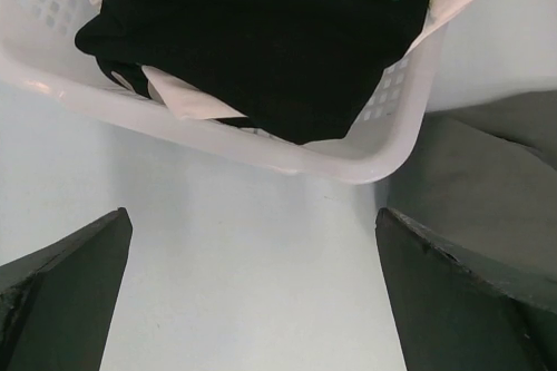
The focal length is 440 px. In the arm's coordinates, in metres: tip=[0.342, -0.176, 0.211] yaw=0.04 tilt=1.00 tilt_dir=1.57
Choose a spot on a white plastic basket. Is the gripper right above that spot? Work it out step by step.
White plastic basket: at (33, 6)
Going straight down, the gripper lands at: (239, 220)
Gap right in the image ≈ -0.131 m
Gap up in the image ≈ 0.134 m
Image right, in the arm's axes = (cos(yaw), sin(yaw)) = (cos(0.04), sin(0.04)) = (0.999, 0.040)
Image up, in the arm's axes = (-sin(yaw), cos(yaw)) = (-0.040, 0.999)
Move = gap right · image right + gap up · image up = -0.131 · (0.999, 0.040) + 0.134 · (-0.040, 0.999) = (-0.136, 0.129) m
Goal = tip + move = (0.342, -0.176) + (-0.136, 0.129) = (0.206, -0.047) m
Distance to move = √((-0.136)² + 0.129²) = 0.187 m
Lined up (within 0.02 m)? 0.187 ≥ 0.02, so no
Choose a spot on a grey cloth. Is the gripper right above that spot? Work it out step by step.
Grey cloth: at (501, 182)
Going straight down, the gripper lands at: (239, 220)
Gap right in the image ≈ 0.181 m
Gap up in the image ≈ 0.026 m
Image right, in the arm's axes = (cos(yaw), sin(yaw)) = (cos(0.04), sin(0.04)) = (0.999, 0.040)
Image up, in the arm's axes = (-sin(yaw), cos(yaw)) = (-0.040, 0.999)
Move = gap right · image right + gap up · image up = 0.181 · (0.999, 0.040) + 0.026 · (-0.040, 0.999) = (0.180, 0.033) m
Goal = tip + move = (0.342, -0.176) + (0.180, 0.033) = (0.522, -0.143) m
Distance to move = √(0.180² + 0.033²) = 0.183 m
Lined up (within 0.02 m)? 0.183 ≥ 0.02, so no
